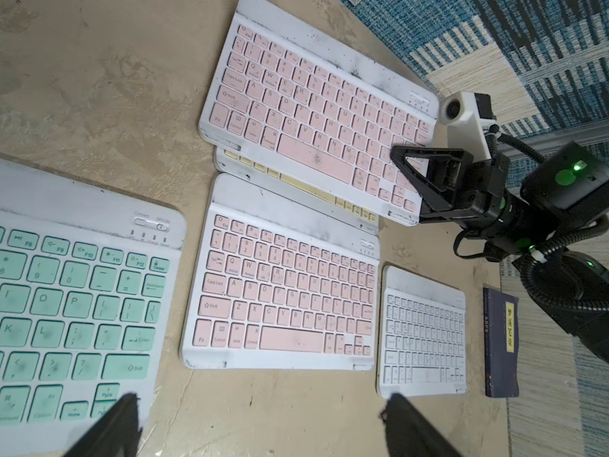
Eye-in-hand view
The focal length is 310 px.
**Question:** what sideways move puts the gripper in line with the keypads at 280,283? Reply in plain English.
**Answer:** The side offset from the fingertips to the keypads at 280,283 works out to 0.4 inches right.

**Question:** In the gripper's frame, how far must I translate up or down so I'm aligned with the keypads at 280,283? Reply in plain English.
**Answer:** The TCP, moving up or down in the tool frame to center on the keypads at 280,283, needs to go 3.9 inches down.

